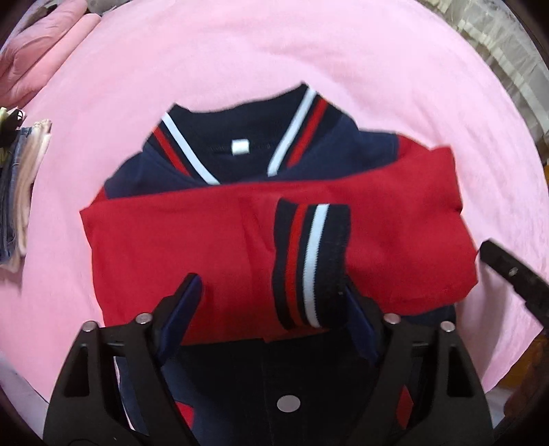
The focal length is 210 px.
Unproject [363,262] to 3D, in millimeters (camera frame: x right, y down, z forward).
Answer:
(61, 24, 125)

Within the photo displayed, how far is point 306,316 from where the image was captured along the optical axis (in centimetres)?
10.8

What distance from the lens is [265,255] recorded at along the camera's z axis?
12.3 cm

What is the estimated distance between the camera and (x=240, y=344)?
0.407 feet

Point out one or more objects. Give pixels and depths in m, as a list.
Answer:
- collar (240,137): 0.171 m
- varsity jacket (274,240): 0.122 m
- striped cuff (308,264): 0.107 m

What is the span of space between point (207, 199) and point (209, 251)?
36 mm

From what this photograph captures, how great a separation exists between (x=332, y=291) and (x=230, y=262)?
62mm

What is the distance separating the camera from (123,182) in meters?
0.16

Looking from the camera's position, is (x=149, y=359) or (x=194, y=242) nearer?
(x=149, y=359)

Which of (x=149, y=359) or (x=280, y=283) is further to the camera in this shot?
(x=280, y=283)

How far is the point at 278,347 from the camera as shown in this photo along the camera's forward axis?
0.403 ft

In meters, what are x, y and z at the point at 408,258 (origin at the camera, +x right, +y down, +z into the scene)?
(0.096, 0.024, 0.122)

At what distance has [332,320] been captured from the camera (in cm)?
10.4

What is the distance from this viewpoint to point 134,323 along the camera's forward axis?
0.07 meters

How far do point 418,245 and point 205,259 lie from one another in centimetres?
14.7

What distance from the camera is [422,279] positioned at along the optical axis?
0.12m

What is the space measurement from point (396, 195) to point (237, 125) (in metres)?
0.14

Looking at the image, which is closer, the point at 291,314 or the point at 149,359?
the point at 149,359
